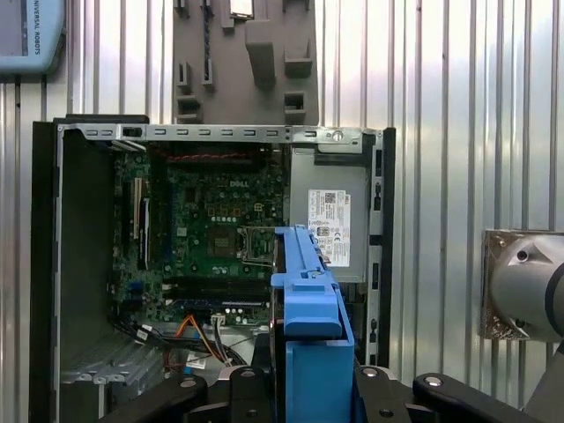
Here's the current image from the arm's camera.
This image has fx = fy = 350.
The disk @ (307, 300) and pixel (443, 140): distance (inches)? Tell me briefly. Answer: Close to 18.9 inches.
Out of pixel (443, 140) and the disk @ (307, 300), which one is the farther away? Tell me briefly. Answer: Pixel (443, 140) is farther.
Who's closer to the camera, pixel (116, 369) or pixel (136, 165)? Tell me briefly. Answer: Pixel (116, 369).
camera distance: pixel (357, 185) less than pixel (102, 327)? Return a boolean. Answer: True
Looking at this photo, is pixel (158, 263) farther from the camera than pixel (359, 241)? Return a boolean. Answer: True
